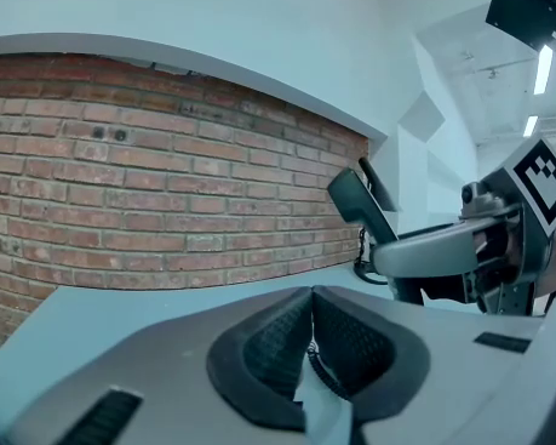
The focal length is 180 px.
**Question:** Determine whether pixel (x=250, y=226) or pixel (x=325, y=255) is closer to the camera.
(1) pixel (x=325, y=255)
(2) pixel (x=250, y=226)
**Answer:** 2

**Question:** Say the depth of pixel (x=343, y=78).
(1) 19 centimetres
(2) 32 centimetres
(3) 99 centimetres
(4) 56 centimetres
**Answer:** 4

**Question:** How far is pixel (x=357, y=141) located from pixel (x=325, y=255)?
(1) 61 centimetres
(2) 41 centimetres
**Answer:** 1

